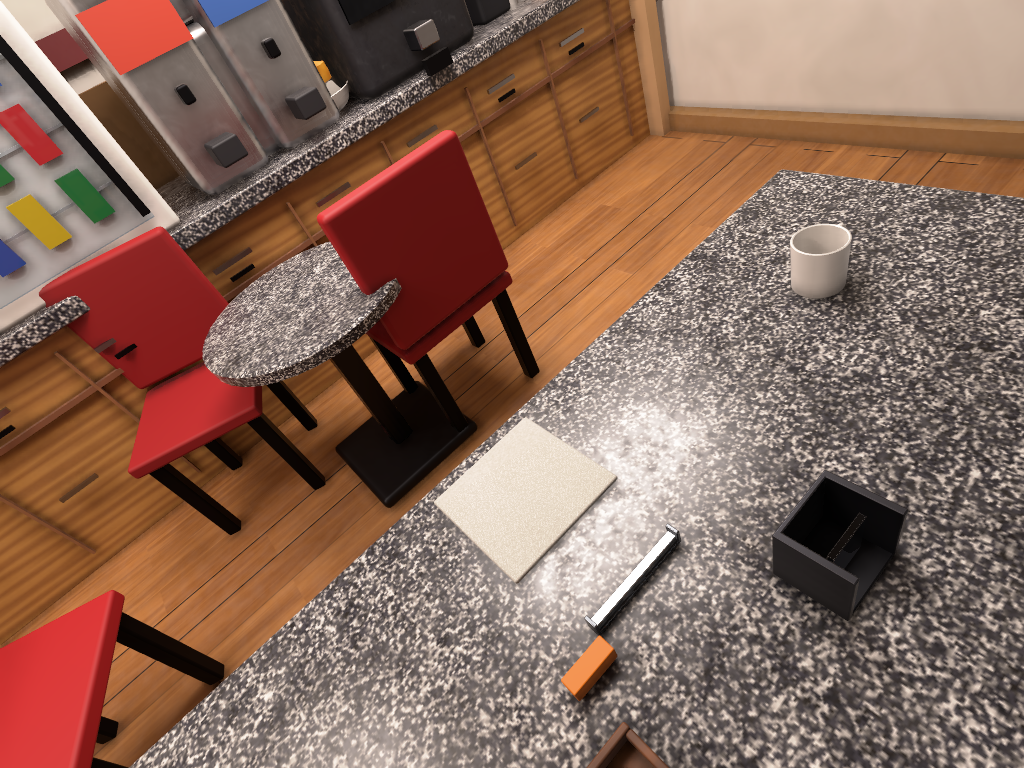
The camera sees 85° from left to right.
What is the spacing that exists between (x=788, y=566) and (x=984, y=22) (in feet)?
8.186

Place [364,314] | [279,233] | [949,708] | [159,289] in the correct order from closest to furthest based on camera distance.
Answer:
[949,708] < [364,314] < [159,289] < [279,233]

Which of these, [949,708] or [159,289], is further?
[159,289]

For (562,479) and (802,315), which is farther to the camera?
(802,315)

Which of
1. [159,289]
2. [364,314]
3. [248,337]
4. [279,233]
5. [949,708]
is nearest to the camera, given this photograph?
[949,708]

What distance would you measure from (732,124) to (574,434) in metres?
2.688

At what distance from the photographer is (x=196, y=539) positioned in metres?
2.188

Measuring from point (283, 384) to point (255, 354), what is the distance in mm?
764

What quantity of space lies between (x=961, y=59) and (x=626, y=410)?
7.692ft

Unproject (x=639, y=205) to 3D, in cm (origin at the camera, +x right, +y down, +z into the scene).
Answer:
(64.1, -89.8, 281.3)

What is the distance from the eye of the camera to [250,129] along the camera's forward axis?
2.060 metres

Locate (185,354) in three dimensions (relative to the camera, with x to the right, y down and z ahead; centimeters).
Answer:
(-121.1, -10.9, 207.4)

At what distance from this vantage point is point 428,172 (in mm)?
1532

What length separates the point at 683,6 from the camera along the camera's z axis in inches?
110.93

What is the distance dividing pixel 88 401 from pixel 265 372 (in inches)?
40.89

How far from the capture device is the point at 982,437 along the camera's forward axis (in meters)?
0.719

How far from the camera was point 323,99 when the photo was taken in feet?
7.096

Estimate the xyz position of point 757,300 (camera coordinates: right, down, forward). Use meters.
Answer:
(0.448, -0.152, 1.020)

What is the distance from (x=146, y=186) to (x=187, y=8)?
24.91 inches

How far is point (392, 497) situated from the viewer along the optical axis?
76.62 inches

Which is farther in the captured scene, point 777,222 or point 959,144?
point 959,144

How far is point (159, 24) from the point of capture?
177.0 centimetres

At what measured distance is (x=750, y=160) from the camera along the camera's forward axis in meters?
2.764
